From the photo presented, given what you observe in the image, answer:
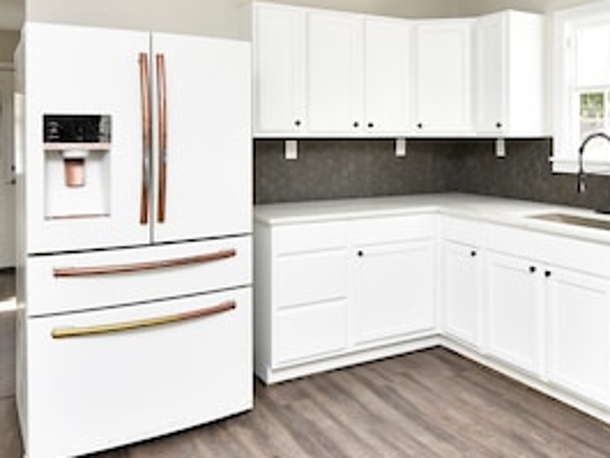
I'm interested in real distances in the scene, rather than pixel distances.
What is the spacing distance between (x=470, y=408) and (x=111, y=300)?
175 centimetres

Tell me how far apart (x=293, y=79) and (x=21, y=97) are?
4.77ft

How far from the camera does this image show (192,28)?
12.6 ft

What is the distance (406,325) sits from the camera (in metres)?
3.92

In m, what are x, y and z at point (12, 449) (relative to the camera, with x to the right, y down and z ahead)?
(-1.23, 0.93, 3.15)

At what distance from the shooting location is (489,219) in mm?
3467

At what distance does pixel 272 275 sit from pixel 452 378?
1.15m

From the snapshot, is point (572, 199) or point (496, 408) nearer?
point (496, 408)

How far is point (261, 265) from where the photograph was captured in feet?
11.9

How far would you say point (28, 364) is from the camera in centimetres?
290

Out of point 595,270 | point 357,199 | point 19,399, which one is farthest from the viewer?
point 357,199

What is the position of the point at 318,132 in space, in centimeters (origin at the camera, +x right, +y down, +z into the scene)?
(10, -60, 390)

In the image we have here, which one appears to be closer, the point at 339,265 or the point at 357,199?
the point at 339,265

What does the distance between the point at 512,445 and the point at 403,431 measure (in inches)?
19.3

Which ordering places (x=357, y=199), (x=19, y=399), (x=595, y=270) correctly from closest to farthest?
(x=595, y=270)
(x=19, y=399)
(x=357, y=199)

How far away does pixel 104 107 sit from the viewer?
112 inches

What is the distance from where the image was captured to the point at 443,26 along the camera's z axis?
407cm

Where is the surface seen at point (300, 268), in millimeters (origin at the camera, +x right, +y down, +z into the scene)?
(0, 199, 3608)

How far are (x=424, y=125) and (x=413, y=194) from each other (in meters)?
0.69

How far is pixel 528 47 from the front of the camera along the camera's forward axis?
381 cm

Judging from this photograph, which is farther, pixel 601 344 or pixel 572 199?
pixel 572 199

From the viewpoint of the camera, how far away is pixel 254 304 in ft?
12.5

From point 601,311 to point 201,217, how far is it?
189 centimetres
